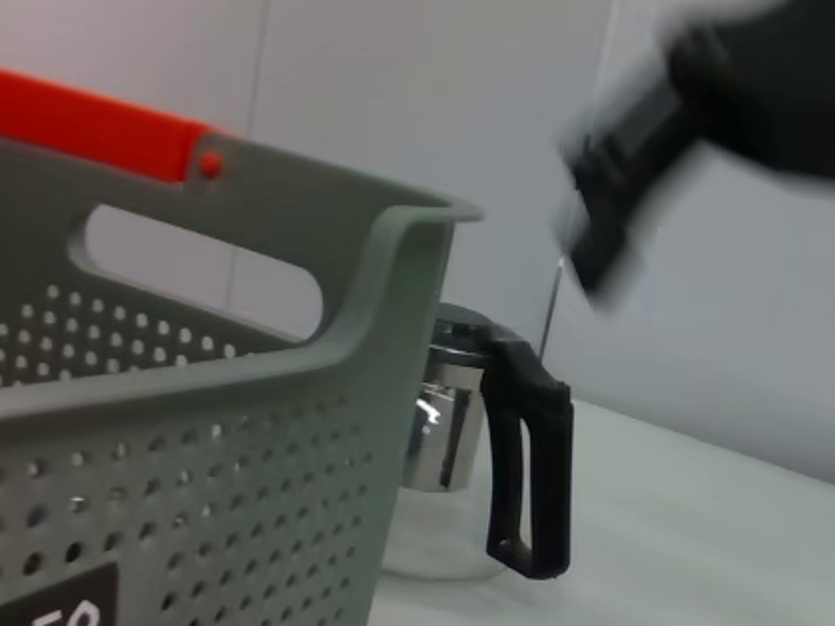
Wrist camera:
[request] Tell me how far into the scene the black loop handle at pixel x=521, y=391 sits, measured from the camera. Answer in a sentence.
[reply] It's roughly 0.543 m from the lens.
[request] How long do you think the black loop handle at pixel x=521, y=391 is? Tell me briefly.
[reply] Somewhere around 0.108 m.
